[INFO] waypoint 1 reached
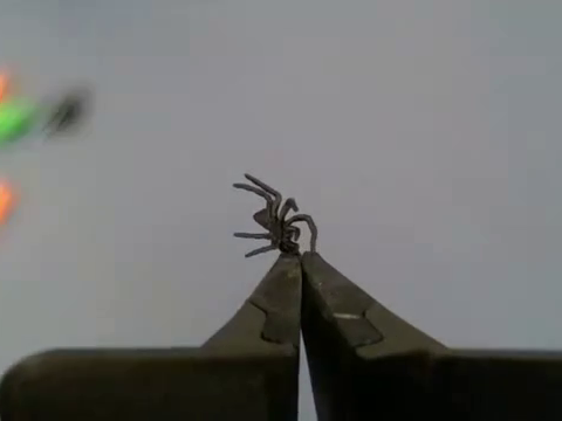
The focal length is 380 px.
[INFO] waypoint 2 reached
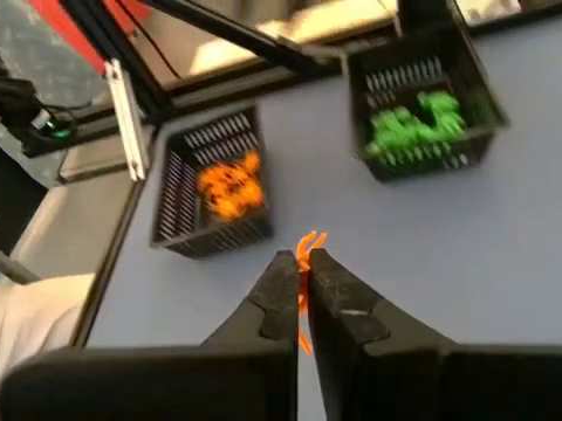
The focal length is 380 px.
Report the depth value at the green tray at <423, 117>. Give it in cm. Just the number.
37
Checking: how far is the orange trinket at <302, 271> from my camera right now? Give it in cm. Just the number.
9
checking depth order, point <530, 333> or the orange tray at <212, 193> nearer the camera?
point <530, 333>
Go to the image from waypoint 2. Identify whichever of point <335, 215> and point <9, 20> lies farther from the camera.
point <9, 20>
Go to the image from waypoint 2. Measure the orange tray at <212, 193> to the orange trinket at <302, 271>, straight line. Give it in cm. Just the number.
33
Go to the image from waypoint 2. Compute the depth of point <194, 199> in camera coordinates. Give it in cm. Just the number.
41
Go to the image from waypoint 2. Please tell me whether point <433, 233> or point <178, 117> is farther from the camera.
point <178, 117>
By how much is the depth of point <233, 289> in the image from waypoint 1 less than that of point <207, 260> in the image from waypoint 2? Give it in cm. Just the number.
15
